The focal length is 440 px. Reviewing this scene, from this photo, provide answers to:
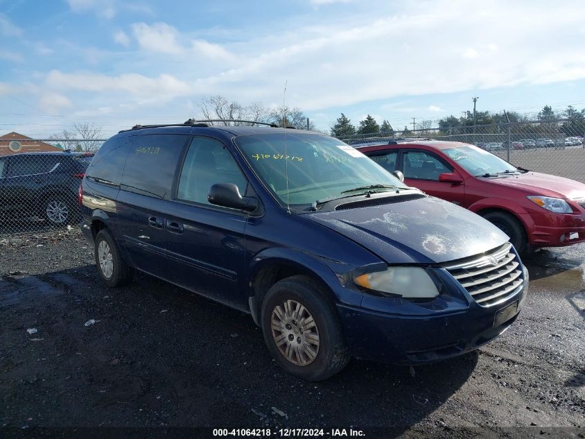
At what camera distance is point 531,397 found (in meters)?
2.96

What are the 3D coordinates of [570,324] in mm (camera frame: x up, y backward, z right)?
(-978, -4084, 2578)

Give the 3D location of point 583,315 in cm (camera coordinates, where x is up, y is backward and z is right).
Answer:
(-94, -430, 284)

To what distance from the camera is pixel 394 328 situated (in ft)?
8.88

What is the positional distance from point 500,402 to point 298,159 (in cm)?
243

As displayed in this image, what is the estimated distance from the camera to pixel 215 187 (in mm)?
3365

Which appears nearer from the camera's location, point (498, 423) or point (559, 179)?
point (498, 423)

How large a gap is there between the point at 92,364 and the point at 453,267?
288 centimetres

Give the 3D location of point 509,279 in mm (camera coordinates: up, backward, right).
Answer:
(-435, -3169, 1566)

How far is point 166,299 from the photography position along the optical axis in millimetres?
4999

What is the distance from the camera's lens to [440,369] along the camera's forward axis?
332cm

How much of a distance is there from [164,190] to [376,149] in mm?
4237

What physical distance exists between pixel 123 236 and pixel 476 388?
3811mm

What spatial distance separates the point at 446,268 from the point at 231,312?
246 cm

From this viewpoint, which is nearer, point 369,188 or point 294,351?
point 294,351

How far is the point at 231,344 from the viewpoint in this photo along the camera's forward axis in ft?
12.6

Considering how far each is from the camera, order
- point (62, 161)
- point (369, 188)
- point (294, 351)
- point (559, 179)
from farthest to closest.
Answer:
point (62, 161) > point (559, 179) > point (369, 188) > point (294, 351)

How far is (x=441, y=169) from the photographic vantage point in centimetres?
674

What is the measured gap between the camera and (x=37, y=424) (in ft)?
9.10

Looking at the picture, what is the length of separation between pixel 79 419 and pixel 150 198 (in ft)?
7.20

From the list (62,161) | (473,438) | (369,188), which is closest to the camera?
(473,438)

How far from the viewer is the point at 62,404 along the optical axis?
118 inches

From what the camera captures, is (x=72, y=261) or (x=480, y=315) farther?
(x=72, y=261)
